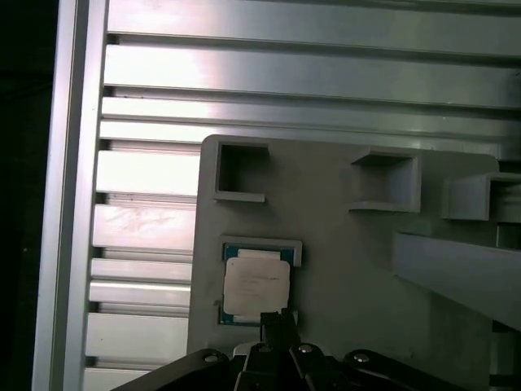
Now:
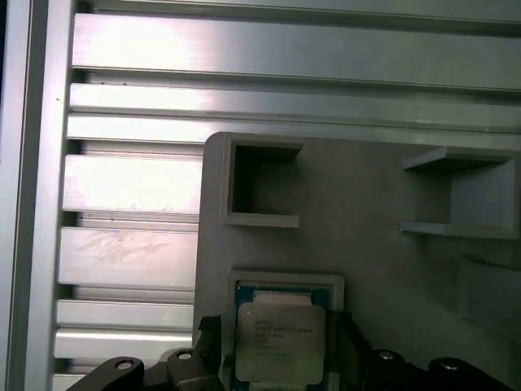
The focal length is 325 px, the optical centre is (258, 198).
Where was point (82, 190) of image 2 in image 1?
[110, 177]
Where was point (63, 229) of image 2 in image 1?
[96, 205]
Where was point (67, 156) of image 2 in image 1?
[99, 152]
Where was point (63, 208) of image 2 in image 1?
[96, 190]
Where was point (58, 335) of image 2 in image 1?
[91, 284]
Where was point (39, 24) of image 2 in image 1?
[79, 53]
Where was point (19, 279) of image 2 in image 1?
[63, 243]
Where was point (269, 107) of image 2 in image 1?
[251, 115]
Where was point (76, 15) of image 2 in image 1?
[107, 46]
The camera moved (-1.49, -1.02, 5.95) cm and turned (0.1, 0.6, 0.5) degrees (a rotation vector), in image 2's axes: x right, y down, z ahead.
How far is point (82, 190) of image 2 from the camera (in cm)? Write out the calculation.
Same point in image 1: (110, 177)
Lens distortion: small
Corrected for the turn = (110, 177) rotated by (-0.1, -0.6, -0.5) degrees = (106, 179)
Disparity in x = 106 - 82 = 24 px
Pixels from centre = 106 - 258 = -152 px
Depth = (focal length · move right - pixels from centre · move ahead) / disparity = (325 · (-1.49) - (-152) · 5.95) / 24 = (-484.25 - (-904.4)) / 24 = 420.15 / 24 = 17.5 cm
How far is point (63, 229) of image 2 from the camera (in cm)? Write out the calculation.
Same point in image 1: (96, 205)
Lens distortion: small
Corrected for the turn = (96, 205) rotated by (-0.1, -0.6, -0.5) degrees = (92, 207)
Disparity in x = 92 - 63 = 29 px
Pixels from centre = 92 - 258 = -166 px
Depth = (focal length · move right - pixels from centre · move ahead) / disparity = (325 · (-1.49) - (-166) · 5.95) / 29 = (-484.25 - (-987.7)) / 29 = 503.45 / 29 = 17.4 cm
